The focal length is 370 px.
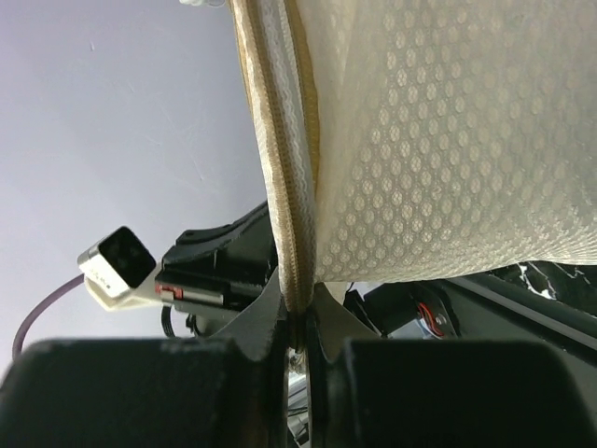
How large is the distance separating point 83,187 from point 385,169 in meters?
0.724

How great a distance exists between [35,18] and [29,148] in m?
0.231

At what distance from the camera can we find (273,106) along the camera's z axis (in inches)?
3.36

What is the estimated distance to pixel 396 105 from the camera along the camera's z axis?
0.451 ft

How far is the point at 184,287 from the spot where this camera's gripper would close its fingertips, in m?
0.131

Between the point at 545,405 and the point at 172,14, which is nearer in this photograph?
the point at 545,405

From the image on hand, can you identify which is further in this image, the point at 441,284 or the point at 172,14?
the point at 172,14

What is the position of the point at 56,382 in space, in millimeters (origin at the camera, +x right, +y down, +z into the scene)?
(-22, 14, 32)

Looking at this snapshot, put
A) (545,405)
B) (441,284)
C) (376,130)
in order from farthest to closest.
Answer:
(441,284) > (376,130) > (545,405)

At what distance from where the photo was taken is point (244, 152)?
0.731m

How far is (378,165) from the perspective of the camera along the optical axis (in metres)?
0.138

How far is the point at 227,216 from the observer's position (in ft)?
2.450

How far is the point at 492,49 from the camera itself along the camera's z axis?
0.141m

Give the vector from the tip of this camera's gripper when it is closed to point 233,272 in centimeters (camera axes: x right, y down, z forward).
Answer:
(-4.6, 1.2, 10.8)

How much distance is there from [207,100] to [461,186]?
2.160 feet

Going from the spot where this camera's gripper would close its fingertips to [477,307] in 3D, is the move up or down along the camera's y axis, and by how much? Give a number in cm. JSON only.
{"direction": "down", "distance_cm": 5.8}

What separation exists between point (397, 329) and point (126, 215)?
0.552 m

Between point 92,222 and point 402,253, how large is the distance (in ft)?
2.379

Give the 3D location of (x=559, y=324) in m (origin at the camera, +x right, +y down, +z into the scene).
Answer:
(0.178, 0.067, 0.250)

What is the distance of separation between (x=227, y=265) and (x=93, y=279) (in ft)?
0.315

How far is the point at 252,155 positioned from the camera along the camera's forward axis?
2.406ft

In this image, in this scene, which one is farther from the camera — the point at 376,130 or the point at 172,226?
the point at 172,226

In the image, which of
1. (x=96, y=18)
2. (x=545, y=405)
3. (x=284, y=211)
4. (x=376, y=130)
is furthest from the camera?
(x=96, y=18)

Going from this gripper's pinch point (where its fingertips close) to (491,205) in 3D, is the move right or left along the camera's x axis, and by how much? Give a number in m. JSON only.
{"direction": "right", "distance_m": 0.076}

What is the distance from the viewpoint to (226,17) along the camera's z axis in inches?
27.09

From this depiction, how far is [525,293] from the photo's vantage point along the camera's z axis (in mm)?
267

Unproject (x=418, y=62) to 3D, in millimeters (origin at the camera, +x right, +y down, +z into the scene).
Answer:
(44, -63, 137)
